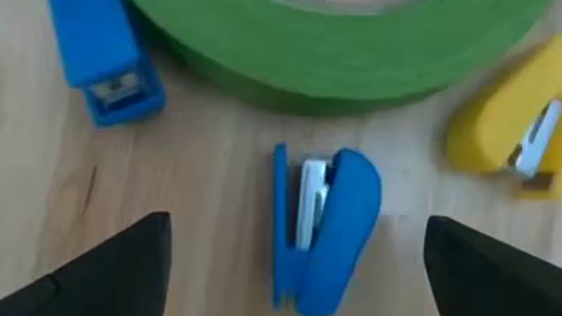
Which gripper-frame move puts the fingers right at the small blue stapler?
left 43 millimeters, up 39 millimeters, forward 12 millimeters

